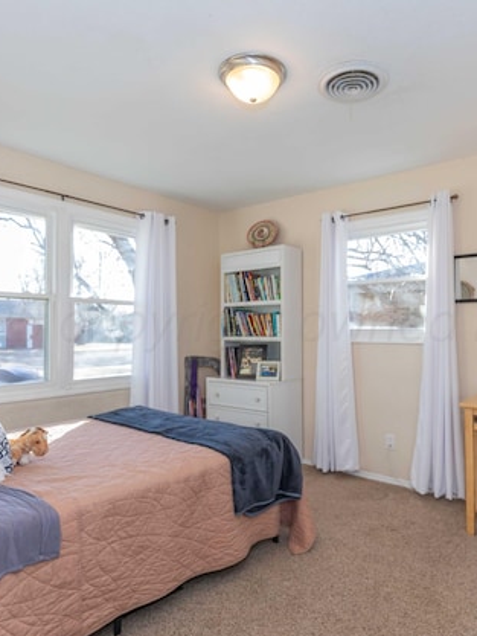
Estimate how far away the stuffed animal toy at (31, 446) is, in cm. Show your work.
Edge pixels: (10, 450), (48, 436)
Real span ≈ 18.2 cm
Span in the image = √((48 - 10)² + (450 - 436)²) = 40 px
Focal length ≈ 470 px
Distance = focal length · real span / span in the image = 470 · 18.2 / 40 = 213.8 cm
